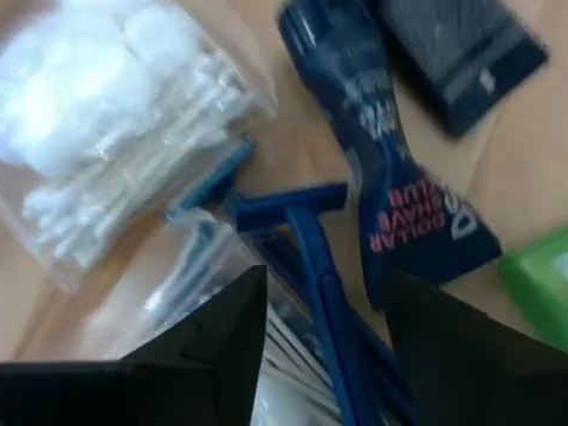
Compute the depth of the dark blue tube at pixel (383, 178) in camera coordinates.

11.1 cm

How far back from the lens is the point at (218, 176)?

13.3 cm

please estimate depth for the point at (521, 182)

13.2 cm

